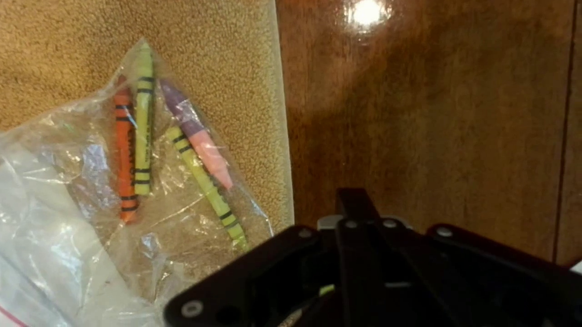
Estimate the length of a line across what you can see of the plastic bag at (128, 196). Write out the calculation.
Physical span ~ 12.1 cm
Edges: (15, 273), (218, 137)
Apparent span = sqrt((218 - 15)**2 + (273 - 137)**2) = 244 px
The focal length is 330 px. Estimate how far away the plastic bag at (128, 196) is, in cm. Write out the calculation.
Distance from the camera = focal length * physical span / apparent span = 330 * 12.1 / 244 = 16.4 cm
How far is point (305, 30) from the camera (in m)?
0.19
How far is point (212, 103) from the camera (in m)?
0.19
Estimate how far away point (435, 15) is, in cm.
19.6
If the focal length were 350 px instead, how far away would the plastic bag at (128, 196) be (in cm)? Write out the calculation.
Distance from the camera = focal length * physical span / apparent span = 350 * 12.1 / 244 = 17.4 cm
